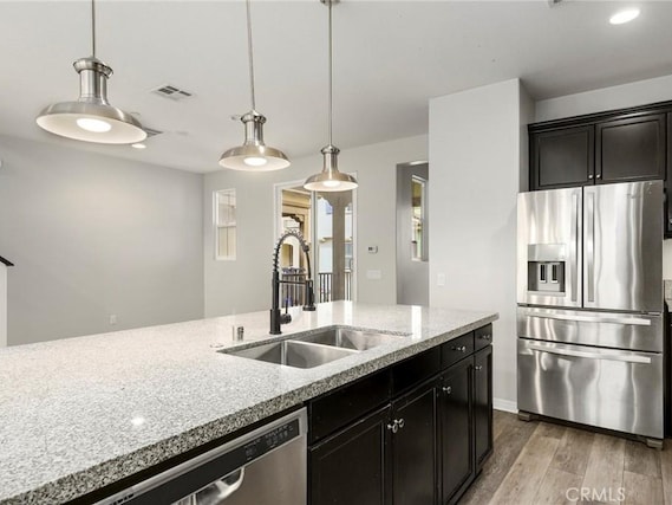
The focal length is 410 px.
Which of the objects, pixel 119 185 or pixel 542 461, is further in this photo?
pixel 119 185

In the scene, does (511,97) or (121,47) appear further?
(511,97)

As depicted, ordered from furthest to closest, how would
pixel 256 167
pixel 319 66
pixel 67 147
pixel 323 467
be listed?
pixel 67 147, pixel 319 66, pixel 256 167, pixel 323 467

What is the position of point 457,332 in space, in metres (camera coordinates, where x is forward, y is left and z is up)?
(2.09, -0.62, -0.41)

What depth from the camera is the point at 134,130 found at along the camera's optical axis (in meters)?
1.46

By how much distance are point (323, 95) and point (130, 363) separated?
308 centimetres

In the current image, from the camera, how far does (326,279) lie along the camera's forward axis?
20.3 ft

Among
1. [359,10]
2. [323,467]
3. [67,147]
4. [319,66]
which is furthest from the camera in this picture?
[67,147]

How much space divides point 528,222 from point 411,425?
2175 millimetres

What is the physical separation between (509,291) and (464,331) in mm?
1576

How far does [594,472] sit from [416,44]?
9.92 feet

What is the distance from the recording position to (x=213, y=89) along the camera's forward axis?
3.63 meters

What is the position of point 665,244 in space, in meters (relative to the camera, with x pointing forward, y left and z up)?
(3.45, -2.75, 0.07)

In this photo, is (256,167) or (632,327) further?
(632,327)

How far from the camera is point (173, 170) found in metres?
6.81

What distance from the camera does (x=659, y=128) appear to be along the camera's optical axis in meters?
3.21

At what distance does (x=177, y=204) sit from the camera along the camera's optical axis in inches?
272

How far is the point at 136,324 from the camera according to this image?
6248 millimetres

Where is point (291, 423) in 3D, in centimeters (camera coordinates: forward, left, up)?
(115, 13, -48)

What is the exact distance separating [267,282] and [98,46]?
397 centimetres

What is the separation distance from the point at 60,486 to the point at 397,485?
1307 millimetres

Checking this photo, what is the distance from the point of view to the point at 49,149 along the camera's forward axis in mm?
5274

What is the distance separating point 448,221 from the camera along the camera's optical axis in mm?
3880
